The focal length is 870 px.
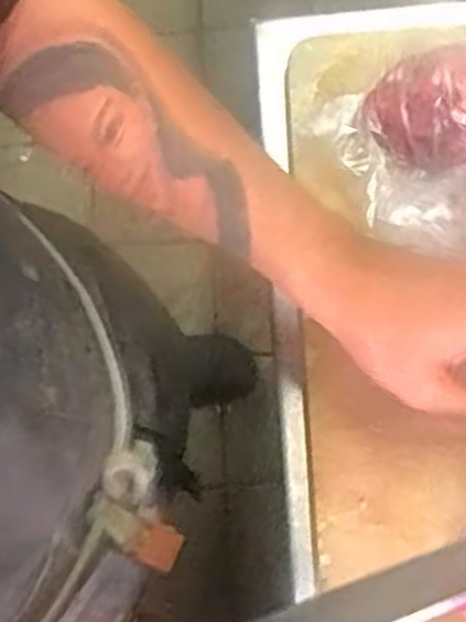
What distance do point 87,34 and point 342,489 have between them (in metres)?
0.277

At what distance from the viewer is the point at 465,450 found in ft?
1.622

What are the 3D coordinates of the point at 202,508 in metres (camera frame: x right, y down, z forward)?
(-0.019, 0.131, 0.594)

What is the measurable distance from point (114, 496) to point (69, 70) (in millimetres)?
209

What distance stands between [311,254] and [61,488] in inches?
6.40

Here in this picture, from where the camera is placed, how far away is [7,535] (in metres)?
0.373

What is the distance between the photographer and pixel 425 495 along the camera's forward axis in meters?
0.489

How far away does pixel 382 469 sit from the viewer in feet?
1.616

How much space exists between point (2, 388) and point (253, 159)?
6.78 inches

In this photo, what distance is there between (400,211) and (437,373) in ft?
0.317

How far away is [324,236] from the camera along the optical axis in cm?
44.6

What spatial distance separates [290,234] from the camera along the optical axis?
44.2 cm

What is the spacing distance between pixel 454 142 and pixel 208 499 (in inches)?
11.23

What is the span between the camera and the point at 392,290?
0.433 m

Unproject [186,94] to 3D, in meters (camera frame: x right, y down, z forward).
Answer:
(-0.023, -0.109, 0.433)

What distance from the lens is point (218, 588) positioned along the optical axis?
1.891 ft

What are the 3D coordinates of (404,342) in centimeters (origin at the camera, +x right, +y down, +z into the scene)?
(8.6, 1.5, 43.0)

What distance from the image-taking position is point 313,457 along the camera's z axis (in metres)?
0.498
